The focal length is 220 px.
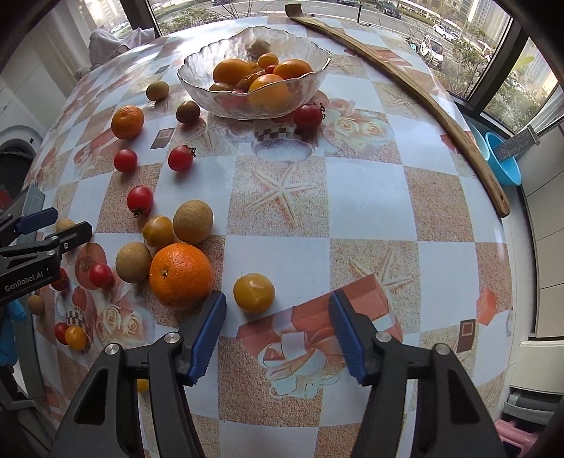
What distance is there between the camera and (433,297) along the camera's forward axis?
11.8cm

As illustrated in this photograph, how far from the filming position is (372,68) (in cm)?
18.7

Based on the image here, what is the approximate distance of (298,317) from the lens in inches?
4.78

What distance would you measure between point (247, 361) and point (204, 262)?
0.06m

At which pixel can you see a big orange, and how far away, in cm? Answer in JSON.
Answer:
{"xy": [182, 270], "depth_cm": 10.1}

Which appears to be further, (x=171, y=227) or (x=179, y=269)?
(x=171, y=227)

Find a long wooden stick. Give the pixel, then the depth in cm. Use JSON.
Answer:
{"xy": [405, 85], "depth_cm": 16.3}

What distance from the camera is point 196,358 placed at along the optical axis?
68 mm

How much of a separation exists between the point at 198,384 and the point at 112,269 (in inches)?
4.28

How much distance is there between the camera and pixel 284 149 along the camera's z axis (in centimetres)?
15.3

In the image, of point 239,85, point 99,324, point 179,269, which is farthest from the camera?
point 239,85

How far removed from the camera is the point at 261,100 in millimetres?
124

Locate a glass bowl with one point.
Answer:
(303, 90)

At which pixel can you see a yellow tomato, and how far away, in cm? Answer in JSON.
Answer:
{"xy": [254, 288], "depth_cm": 11.1}

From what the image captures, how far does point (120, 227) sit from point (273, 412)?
177 mm

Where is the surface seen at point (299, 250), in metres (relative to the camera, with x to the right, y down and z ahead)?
(0.014, 0.006, 0.132)

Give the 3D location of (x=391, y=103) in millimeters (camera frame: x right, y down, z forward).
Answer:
(119, -141, 167)

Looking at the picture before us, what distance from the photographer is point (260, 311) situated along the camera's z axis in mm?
113

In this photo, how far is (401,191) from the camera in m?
0.14

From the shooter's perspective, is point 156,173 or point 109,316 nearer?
point 109,316

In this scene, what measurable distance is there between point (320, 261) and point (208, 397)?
0.12m
